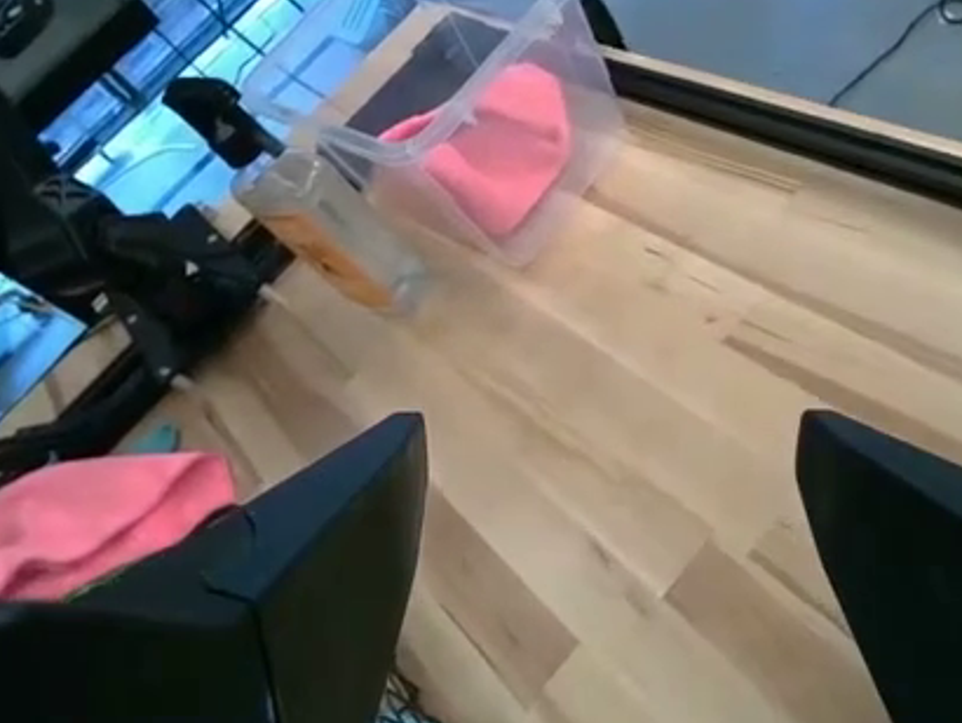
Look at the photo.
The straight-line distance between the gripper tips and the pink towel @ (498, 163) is 433 mm.
